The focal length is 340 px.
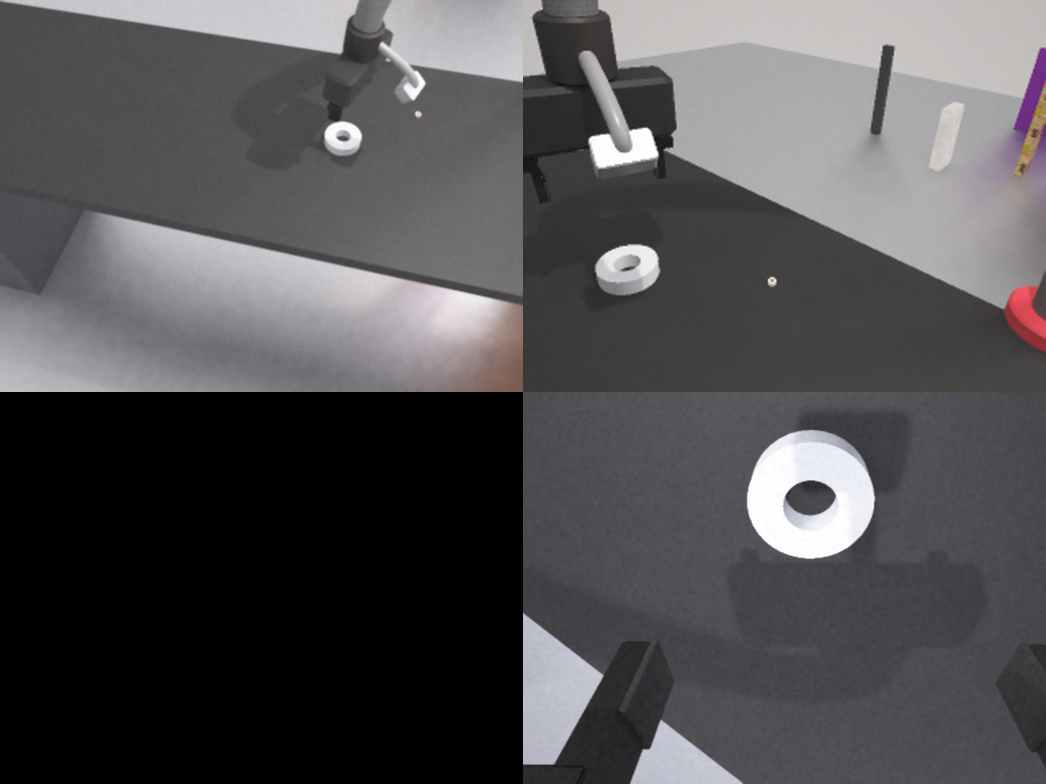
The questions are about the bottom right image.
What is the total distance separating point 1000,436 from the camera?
177 millimetres

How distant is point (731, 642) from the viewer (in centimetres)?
30.6

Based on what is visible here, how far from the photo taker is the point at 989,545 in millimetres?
223

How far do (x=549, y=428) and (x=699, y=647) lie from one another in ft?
0.63

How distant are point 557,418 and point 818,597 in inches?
7.56

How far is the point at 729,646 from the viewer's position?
0.31 meters

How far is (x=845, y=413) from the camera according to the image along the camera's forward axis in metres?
0.17

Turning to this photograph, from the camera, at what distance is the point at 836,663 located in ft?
1.05

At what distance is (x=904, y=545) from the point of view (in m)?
0.23

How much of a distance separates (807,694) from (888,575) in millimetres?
175

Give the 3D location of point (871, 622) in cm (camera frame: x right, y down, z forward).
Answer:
(7.4, 2.9, 27.9)

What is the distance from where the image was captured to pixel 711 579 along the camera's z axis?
0.843 ft

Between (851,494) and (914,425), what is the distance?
49 mm

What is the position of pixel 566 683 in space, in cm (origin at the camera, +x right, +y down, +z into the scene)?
(-114.8, 50.9, 186.1)

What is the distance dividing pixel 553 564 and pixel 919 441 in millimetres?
259

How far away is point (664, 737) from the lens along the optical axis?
2242 millimetres

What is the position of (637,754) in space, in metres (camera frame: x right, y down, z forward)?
(-0.039, 0.045, 0.093)

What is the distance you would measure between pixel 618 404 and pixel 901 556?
19.0cm
